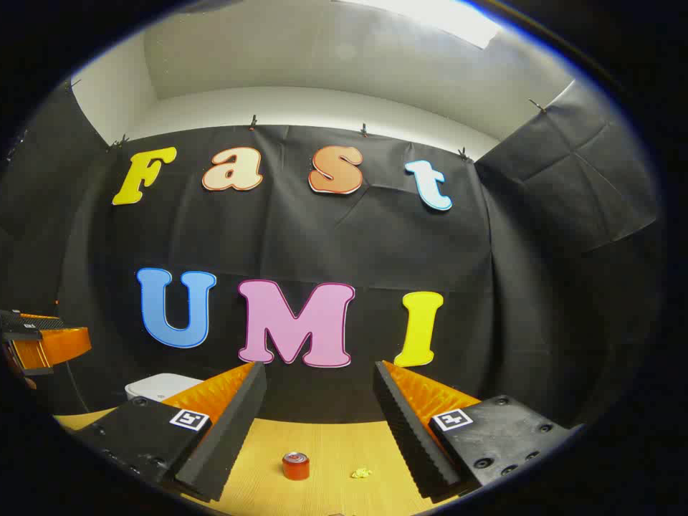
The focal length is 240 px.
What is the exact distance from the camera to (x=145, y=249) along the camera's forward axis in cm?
55.4

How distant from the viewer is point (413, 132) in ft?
4.481

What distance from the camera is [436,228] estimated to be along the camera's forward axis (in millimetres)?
783

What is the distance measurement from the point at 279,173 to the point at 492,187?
3.182ft

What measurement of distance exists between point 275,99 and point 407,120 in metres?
0.921

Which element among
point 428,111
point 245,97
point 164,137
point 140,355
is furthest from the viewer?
point 428,111

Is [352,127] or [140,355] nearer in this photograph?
[140,355]

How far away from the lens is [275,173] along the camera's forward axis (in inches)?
28.49

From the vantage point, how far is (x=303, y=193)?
2.388 feet

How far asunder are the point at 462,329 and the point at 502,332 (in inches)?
7.73

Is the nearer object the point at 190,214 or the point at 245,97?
the point at 190,214

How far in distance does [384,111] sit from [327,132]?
912mm

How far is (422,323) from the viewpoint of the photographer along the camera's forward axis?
700 millimetres

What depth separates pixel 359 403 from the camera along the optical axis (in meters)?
0.631

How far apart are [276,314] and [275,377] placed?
0.240 meters

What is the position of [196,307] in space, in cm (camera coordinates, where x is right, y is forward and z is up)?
(-44.9, 57.9, -17.4)

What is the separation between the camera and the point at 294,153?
0.780m

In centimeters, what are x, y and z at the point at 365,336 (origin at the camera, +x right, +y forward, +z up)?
(7.0, 65.7, -27.0)

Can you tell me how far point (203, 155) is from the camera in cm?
66.6

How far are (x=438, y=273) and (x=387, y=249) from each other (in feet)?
0.688

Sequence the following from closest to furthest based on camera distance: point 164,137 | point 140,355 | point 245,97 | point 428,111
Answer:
point 140,355 → point 164,137 → point 245,97 → point 428,111

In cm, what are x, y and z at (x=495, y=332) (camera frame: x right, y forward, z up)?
(63.1, 73.2, -33.2)

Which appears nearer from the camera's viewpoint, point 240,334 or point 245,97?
point 240,334
